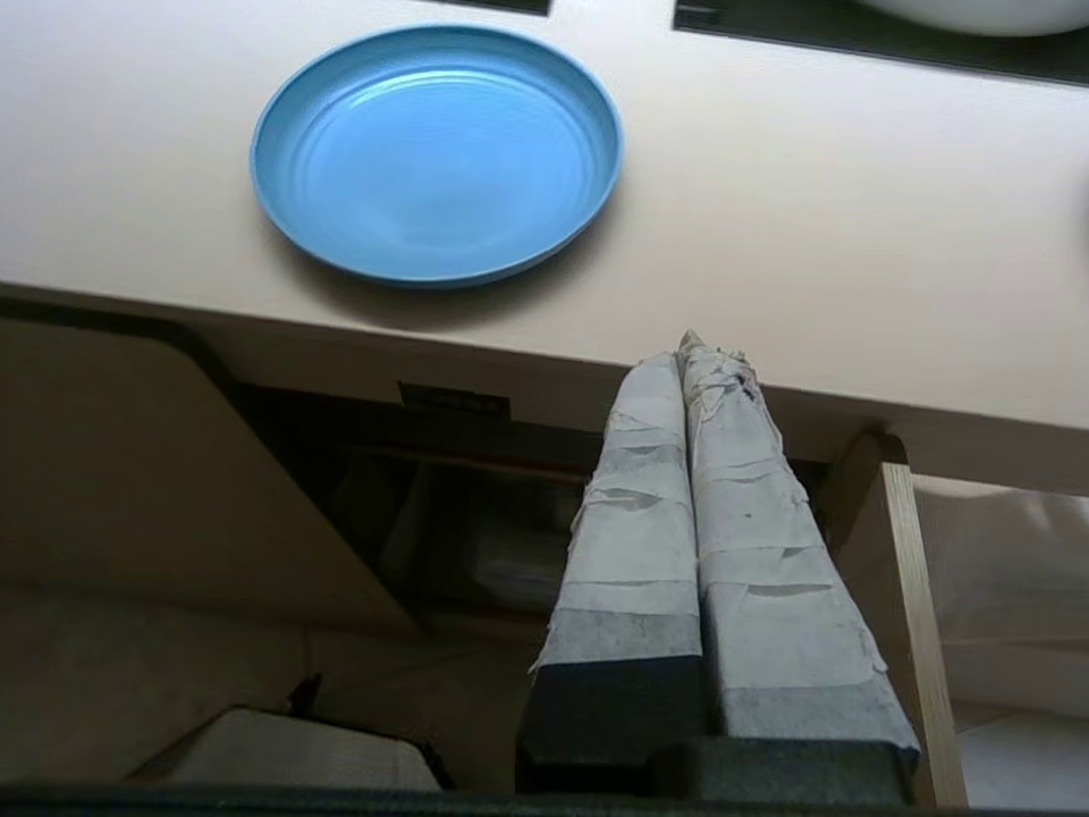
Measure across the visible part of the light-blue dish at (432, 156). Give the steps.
Real size ≈ 19.5 cm
Opposite edges: (251, 156), (619, 156)
Size in the image = 619 - 251 = 368 px
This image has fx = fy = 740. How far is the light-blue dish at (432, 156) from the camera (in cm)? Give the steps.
Distance = focal length × real size / size in the image = 740 × 19.5 / 368 = 39.2 cm
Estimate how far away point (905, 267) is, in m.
0.408
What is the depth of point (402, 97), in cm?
43.8
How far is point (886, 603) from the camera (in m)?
0.380
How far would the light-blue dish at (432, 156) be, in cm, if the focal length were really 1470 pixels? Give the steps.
Distance = focal length × real size / size in the image = 1470 × 19.5 / 368 = 77.9 cm
